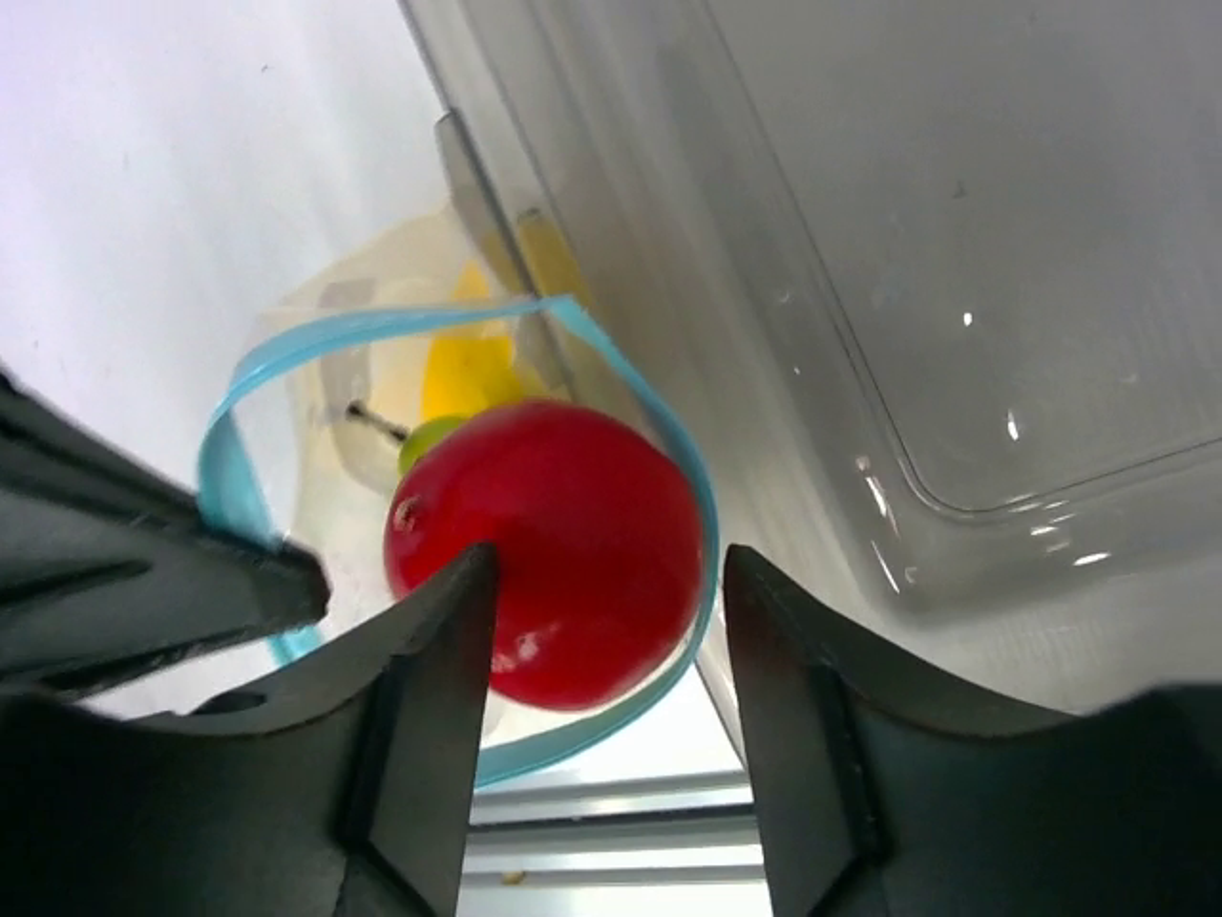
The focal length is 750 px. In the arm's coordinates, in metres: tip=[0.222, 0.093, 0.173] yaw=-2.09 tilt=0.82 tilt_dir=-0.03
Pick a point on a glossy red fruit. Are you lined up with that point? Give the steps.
Glossy red fruit: at (587, 514)
Where the gripper would land, going straight down: (634, 549)
Offset right in the image ≈ -0.009 m
Offset up in the image ≈ 0.008 m
Image right, in the arm's axes = (cos(yaw), sin(yaw)) = (cos(-2.09), sin(-2.09)) = (-0.496, -0.868)
Image up, in the arm's axes = (-sin(yaw), cos(yaw)) = (0.868, -0.496)
Move = offset right * image right + offset up * image up = -0.009 * (-0.496, -0.868) + 0.008 * (0.868, -0.496) = (0.011, 0.004) m
Goal = tip + move = (0.222, 0.093) + (0.011, 0.004) = (0.233, 0.097) m
Length of the move = sqrt(0.011^2 + 0.004^2) = 0.012 m
Lined up (within 0.02 m)? 0.012 < 0.02, so yes
